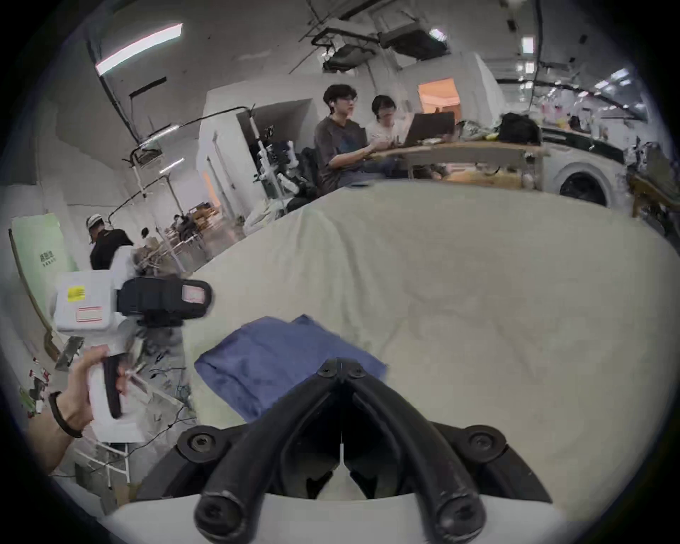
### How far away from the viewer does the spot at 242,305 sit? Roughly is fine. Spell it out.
forty-two centimetres

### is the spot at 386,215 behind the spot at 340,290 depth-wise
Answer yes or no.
yes

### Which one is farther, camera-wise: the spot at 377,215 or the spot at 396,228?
the spot at 377,215

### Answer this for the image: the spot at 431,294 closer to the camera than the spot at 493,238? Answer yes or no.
yes

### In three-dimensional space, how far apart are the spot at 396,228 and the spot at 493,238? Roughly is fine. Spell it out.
twenty-four centimetres

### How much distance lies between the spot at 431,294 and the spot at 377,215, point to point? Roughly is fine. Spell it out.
thirty-nine centimetres

